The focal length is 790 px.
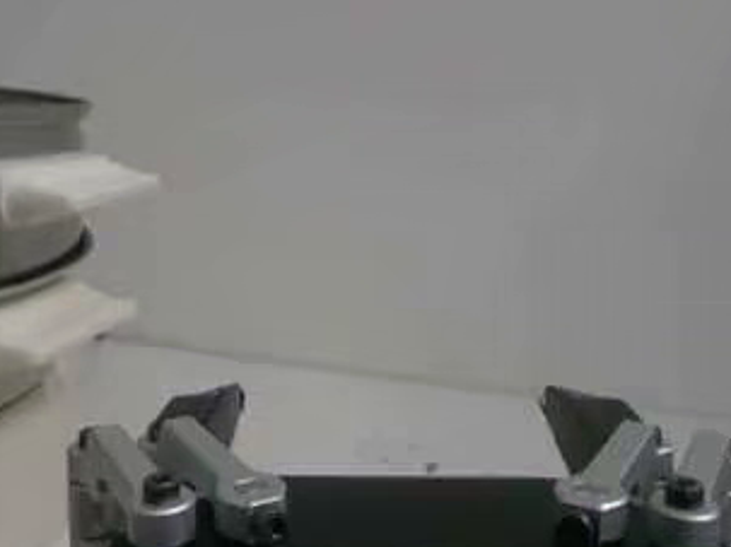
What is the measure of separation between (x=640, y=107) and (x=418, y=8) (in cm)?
18.5

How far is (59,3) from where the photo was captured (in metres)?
0.651

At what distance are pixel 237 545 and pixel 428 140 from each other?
0.504 meters

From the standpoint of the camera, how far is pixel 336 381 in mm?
657

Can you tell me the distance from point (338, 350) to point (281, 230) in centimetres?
11.3

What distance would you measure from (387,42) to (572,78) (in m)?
0.146

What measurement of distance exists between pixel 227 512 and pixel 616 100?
0.524 m

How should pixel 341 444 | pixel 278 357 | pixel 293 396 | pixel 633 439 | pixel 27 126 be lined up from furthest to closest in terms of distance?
pixel 278 357, pixel 293 396, pixel 341 444, pixel 27 126, pixel 633 439

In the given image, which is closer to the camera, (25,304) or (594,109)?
(25,304)

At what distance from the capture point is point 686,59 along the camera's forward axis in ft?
1.895

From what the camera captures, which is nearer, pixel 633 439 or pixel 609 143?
pixel 633 439

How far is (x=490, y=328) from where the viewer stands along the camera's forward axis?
64.9 cm

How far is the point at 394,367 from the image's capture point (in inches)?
26.36

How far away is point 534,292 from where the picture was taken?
637 millimetres

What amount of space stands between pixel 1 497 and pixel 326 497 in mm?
243

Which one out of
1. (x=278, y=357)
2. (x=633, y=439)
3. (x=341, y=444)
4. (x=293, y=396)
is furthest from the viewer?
(x=278, y=357)

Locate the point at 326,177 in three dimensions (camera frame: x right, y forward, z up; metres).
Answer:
(-0.031, 0.642, 0.079)

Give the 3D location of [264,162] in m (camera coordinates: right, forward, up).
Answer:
(-0.083, 0.647, 0.092)

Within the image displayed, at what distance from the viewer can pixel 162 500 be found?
149 mm

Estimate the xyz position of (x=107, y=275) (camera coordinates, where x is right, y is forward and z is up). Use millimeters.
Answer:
(-227, 693, -1)

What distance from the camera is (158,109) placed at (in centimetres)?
65.3

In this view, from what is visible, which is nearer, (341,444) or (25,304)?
(25,304)

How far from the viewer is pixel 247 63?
63.2 cm
